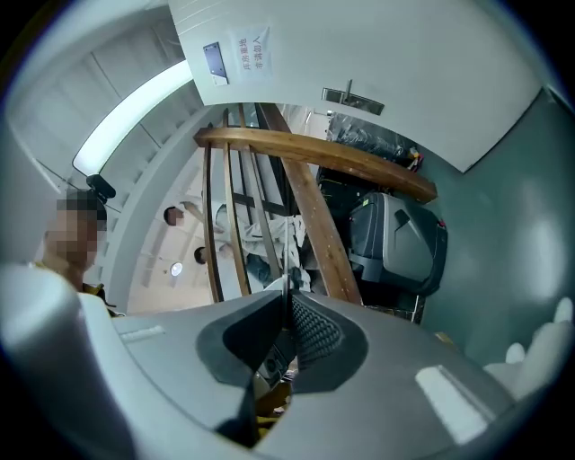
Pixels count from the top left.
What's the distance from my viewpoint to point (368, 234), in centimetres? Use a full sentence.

From where the picture was taken, point (368, 234) is about 72.7 centimetres away.

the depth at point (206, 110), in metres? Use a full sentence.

Point (206, 110) has a depth from the camera of 1.053 metres.

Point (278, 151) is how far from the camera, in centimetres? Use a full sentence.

From where the picture was taken, point (278, 151) is about 101.4 centimetres away.

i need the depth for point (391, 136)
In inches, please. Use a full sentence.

The z-distance from the camera to point (391, 136) is 44.3 inches.

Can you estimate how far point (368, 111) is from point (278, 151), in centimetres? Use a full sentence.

The Euclidean distance from point (278, 151) to point (368, 111) measures 70.0 centimetres.

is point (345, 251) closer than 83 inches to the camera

Yes

